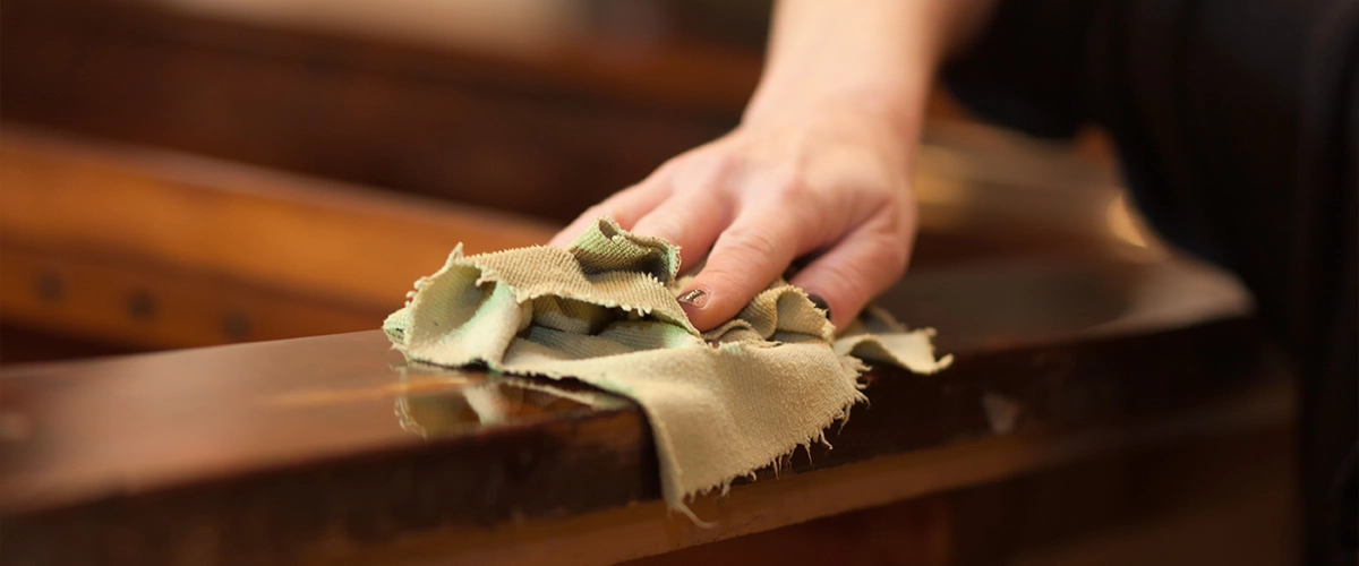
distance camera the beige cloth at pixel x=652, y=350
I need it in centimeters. That's 59.0 cm.
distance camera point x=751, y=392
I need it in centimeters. That's 59.6 cm.
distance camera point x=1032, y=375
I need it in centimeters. That's 78.5 cm.
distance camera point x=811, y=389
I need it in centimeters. That's 61.9 cm.
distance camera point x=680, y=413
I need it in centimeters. That's 56.2 cm.
